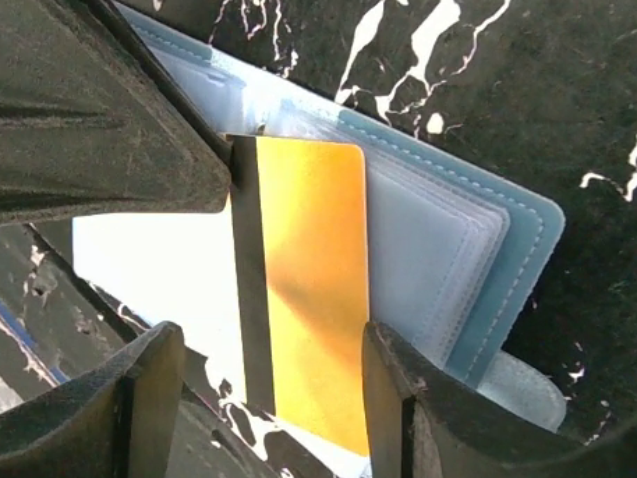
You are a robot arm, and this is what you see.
<question>Give the straight-line distance between the orange-gold credit card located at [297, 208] and the tool tip.
(1) 33 millimeters
(2) 16 millimeters
(3) 23 millimeters
(4) 11 millimeters</question>
<answer>1</answer>
